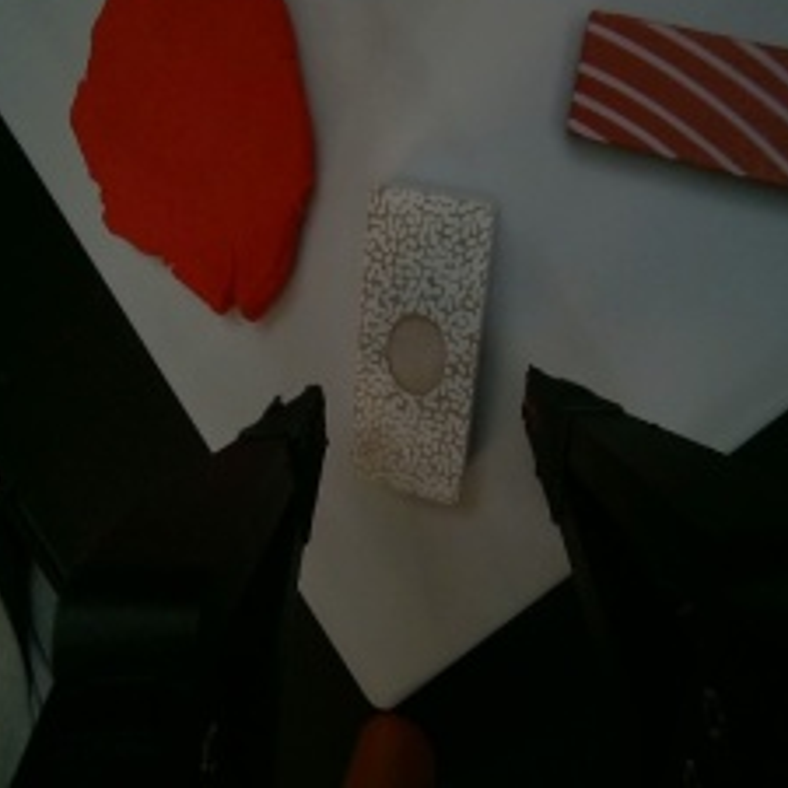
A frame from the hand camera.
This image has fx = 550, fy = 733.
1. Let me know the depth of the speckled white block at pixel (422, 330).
About 0.168 m.
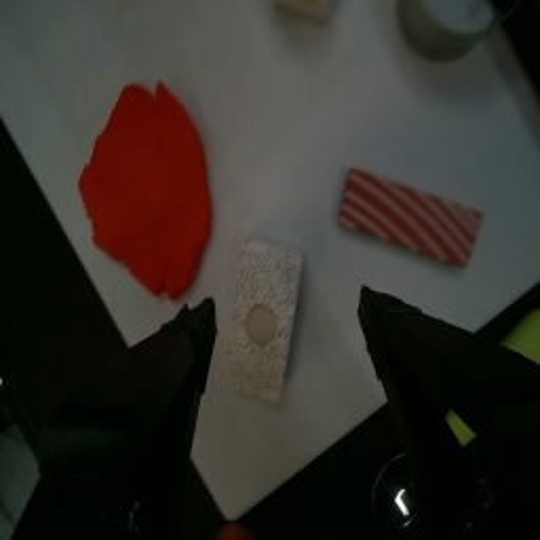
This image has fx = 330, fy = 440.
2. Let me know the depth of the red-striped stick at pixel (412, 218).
About 0.186 m.
